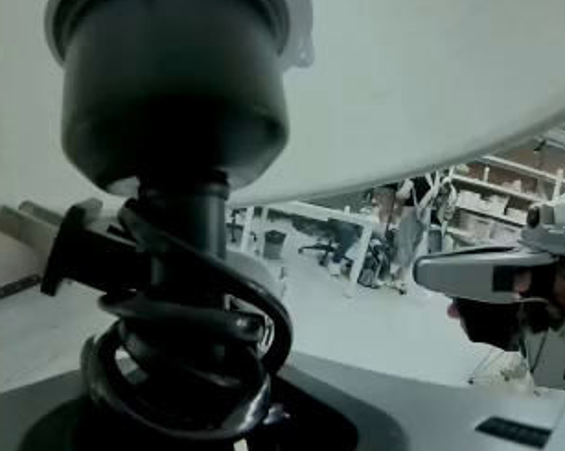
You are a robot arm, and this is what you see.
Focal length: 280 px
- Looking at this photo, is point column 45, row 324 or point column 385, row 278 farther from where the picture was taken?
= point column 385, row 278
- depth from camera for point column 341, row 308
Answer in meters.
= 2.38
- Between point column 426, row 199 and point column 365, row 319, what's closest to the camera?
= point column 365, row 319
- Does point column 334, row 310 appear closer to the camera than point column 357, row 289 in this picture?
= yes
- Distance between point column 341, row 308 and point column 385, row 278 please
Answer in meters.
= 0.94
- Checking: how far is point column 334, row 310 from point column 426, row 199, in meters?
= 1.63
